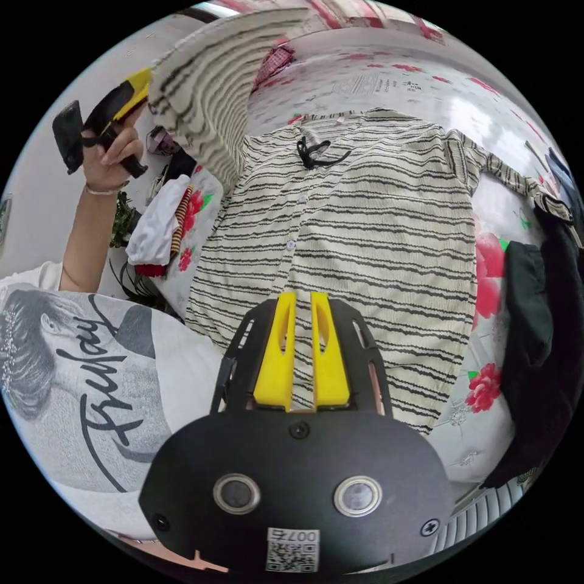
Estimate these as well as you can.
Prompt: Could you tell me how far apart the beige long-sleeve shirt @ column 377, row 243 and the surface at column 277, row 189 really are in centimetres? Answer in a sentence.
Response: The actual distance between the beige long-sleeve shirt @ column 377, row 243 and the surface at column 277, row 189 is close to 26.8 cm.

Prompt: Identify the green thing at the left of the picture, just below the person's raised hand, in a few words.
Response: a leafy plant

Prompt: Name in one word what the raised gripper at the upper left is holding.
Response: shirt

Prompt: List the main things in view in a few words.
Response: striped shirt, floral bedding, grippers, person, folded clothes, dark garment, plant

